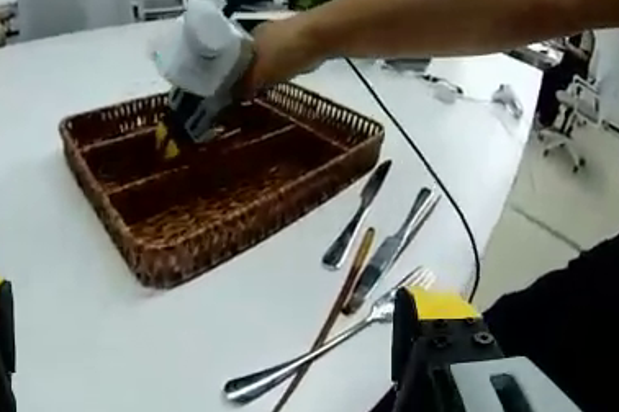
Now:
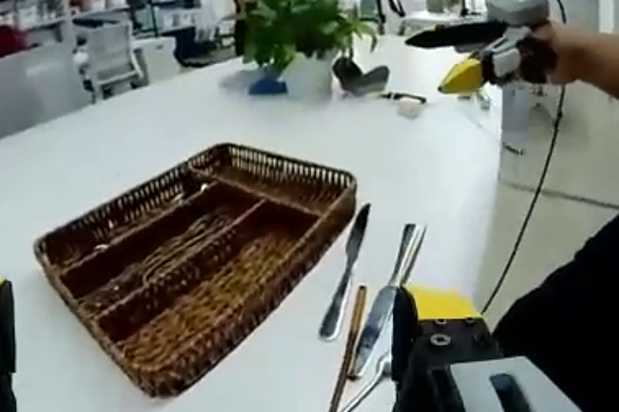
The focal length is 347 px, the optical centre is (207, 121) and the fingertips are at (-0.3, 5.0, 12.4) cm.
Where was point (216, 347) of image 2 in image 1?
[221, 247]
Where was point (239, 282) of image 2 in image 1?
[255, 194]
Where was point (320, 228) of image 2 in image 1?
[343, 162]
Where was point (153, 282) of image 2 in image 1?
[171, 171]
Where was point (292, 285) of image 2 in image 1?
[305, 210]
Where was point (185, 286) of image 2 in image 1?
[201, 188]
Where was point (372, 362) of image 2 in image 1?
[368, 301]
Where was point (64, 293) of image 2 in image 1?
[81, 168]
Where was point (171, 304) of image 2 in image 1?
[183, 202]
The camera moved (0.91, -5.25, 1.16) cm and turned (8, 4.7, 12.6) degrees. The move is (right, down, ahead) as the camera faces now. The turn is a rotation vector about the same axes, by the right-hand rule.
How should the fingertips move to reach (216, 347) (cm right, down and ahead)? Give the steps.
In image 1: (221, 247)
Lens distortion: too large to triangulate
Estimated depth ≈ 24.9 cm
Right of the camera ≈ 0.8 cm
Down from the camera ≈ 19.2 cm
From the fingertips = (right, down, depth) - fingertips = (0.8, 19.2, 24.9) - (-0.3, 5.0, 12.4) = (1.1, 14.2, 12.5) cm
If I closed now, would that point be between the fingertips? no
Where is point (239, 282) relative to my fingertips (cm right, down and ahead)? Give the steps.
In image 1: (255, 194)
Lens distortion: too large to triangulate
Estimated depth ≈ 34.1 cm
Right of the camera ≈ 3.4 cm
Down from the camera ≈ 17.1 cm
From the fingertips = (right, down, depth) - fingertips = (3.4, 17.1, 34.1) - (-0.3, 5.0, 12.4) = (3.7, 12.1, 21.7) cm
If I closed now, would that point be between the fingertips? no
